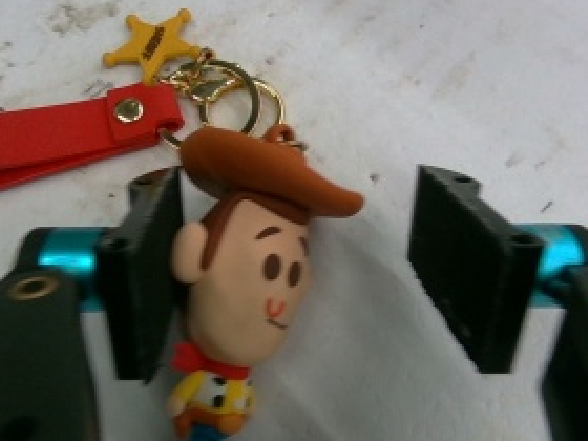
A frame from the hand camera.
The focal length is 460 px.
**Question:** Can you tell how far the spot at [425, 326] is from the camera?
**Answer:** 107 millimetres.

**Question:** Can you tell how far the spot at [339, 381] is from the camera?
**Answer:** 101 millimetres.

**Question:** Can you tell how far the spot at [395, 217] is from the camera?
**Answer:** 118 millimetres.

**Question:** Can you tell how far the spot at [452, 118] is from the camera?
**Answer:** 132 millimetres.

